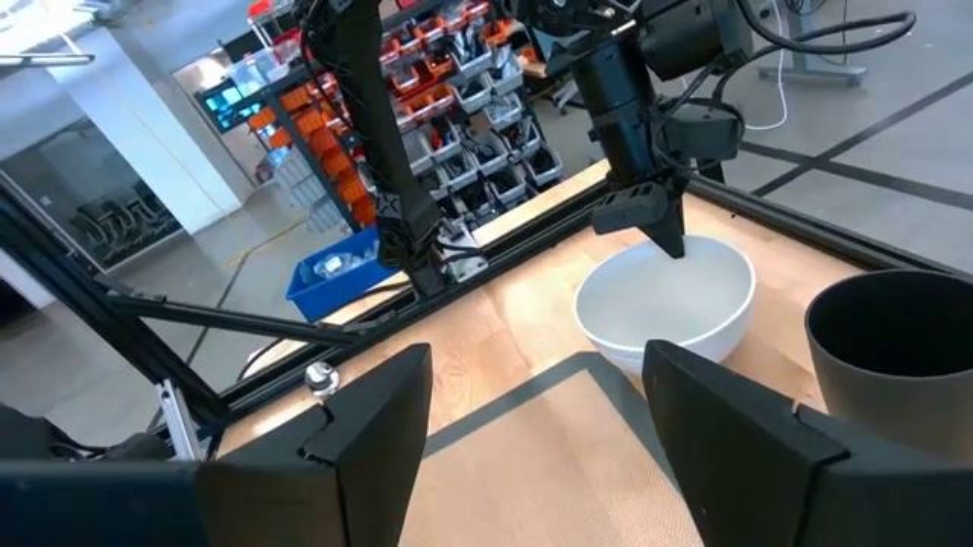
Input: Along the approach direction, how far must the gripper still advance to reach the white bowl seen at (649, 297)?
Output: Looks like 34.5 centimeters.
